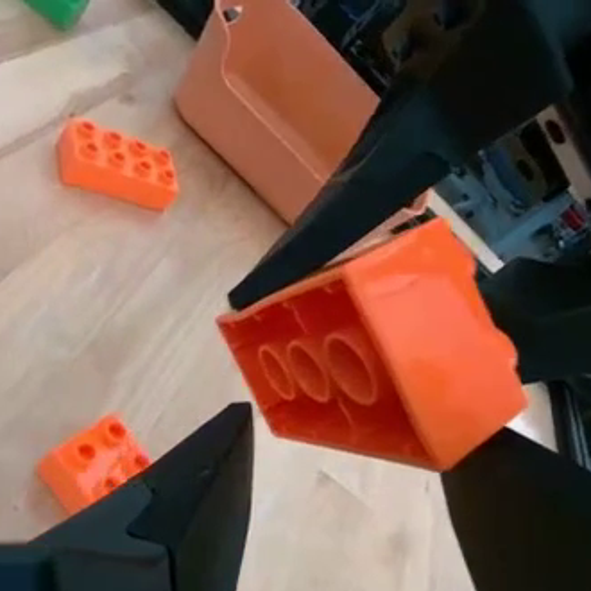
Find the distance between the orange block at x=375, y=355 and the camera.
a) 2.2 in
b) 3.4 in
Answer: b
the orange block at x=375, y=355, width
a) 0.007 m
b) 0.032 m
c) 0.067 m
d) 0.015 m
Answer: b
